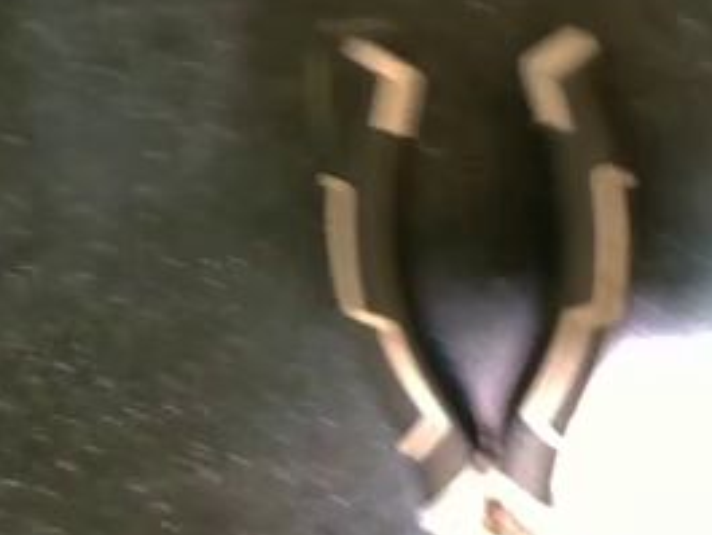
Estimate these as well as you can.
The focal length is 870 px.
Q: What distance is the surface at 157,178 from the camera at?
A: About 7.3 inches
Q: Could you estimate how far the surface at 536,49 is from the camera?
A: About 6.6 inches
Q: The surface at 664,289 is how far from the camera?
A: About 6.7 inches
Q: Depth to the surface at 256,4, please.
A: About 6.9 inches
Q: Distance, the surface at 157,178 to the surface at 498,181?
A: About 2.7 inches
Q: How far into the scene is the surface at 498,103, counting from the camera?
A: About 6.7 inches
